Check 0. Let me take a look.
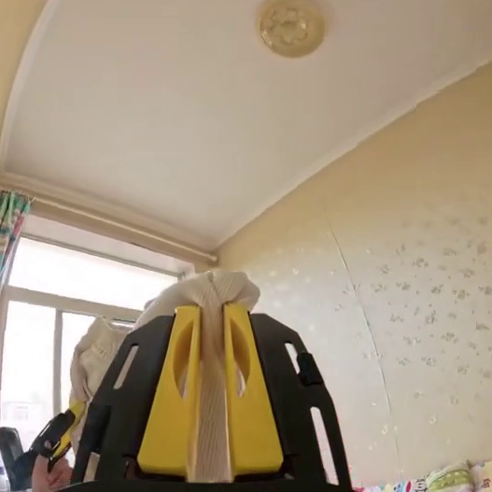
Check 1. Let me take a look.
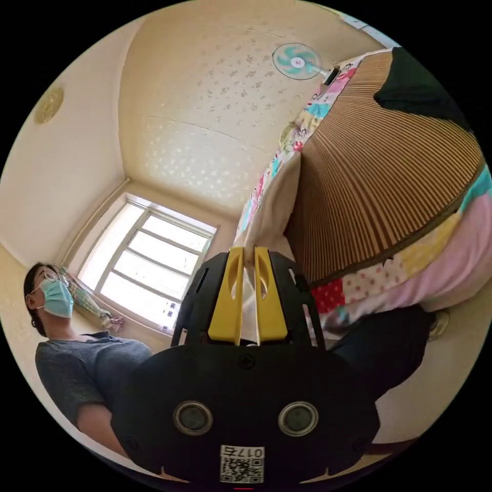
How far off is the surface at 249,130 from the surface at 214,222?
1.63 metres
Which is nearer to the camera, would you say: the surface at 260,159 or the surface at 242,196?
the surface at 260,159
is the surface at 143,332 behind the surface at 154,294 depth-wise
no
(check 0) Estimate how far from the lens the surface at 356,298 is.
1.95 metres
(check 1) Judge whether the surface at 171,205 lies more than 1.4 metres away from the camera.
yes
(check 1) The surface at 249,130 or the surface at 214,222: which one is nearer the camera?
the surface at 249,130
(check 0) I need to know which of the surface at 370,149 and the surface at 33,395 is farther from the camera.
the surface at 370,149
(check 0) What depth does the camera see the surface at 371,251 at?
2.00 metres
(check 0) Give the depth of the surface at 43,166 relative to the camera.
1.90 metres
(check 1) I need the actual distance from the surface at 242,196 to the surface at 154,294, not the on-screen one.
2.08 metres
